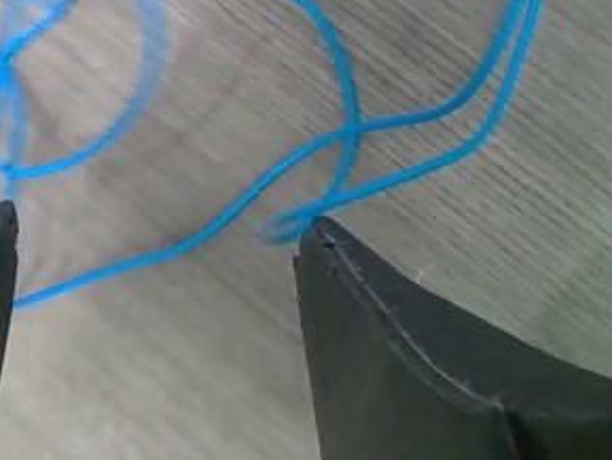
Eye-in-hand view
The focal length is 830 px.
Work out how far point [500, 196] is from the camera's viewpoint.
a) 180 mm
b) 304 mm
a

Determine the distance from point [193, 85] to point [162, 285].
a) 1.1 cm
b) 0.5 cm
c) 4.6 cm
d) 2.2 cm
c

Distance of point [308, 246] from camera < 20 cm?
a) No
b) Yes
b

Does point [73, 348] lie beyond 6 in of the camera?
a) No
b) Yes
b

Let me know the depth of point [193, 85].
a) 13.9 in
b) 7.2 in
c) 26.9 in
b

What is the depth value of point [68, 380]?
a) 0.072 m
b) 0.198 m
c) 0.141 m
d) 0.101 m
b

